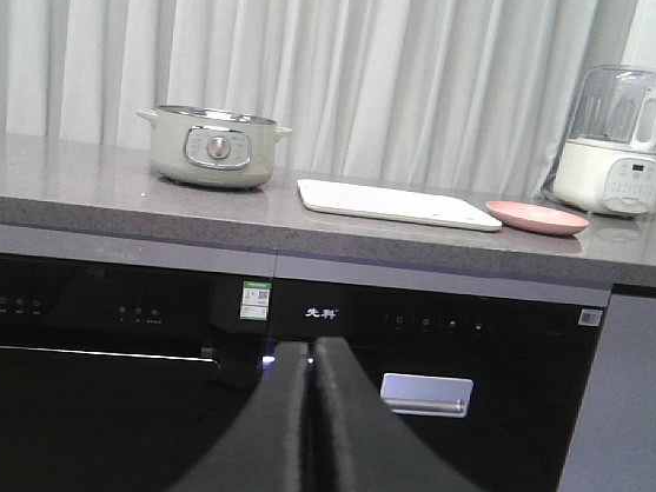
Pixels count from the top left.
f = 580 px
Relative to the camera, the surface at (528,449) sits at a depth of 1.11 m.
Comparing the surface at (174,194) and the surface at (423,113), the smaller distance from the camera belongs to the surface at (174,194).
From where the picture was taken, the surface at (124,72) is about 1.40 m away.
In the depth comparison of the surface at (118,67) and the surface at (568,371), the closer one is the surface at (568,371).
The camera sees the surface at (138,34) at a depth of 1.38 m.
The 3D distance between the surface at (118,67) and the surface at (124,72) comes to 0.03 m.
